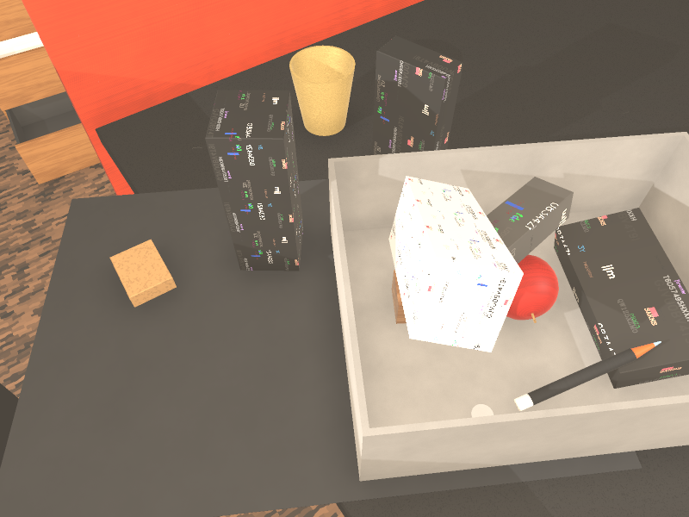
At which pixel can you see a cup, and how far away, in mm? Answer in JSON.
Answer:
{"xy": [323, 97], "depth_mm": 722}

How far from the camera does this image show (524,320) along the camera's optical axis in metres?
0.60

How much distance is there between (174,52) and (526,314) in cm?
63.5

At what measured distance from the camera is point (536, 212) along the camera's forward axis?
0.56 metres

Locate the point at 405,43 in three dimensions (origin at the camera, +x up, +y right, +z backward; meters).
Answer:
(0.242, 0.068, -0.615)

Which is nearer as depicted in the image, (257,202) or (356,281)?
(257,202)

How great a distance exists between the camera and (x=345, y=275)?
1.612ft

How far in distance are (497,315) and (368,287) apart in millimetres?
227

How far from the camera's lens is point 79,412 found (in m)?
0.54

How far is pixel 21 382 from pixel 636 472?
1323mm

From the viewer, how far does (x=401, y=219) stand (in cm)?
54.1

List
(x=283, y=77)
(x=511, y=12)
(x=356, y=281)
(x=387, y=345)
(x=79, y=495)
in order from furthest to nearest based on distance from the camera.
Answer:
(x=511, y=12) → (x=283, y=77) → (x=356, y=281) → (x=387, y=345) → (x=79, y=495)

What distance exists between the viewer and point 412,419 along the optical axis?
0.53 m

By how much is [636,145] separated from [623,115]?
0.786 feet

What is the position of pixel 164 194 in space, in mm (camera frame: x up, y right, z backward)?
(84, -237, -717)

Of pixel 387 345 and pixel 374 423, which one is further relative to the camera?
pixel 387 345

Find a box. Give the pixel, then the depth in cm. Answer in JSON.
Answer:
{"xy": [143, 272], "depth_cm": 61.6}

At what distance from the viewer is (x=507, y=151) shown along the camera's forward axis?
0.59 m

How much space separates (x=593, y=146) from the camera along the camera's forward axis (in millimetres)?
603
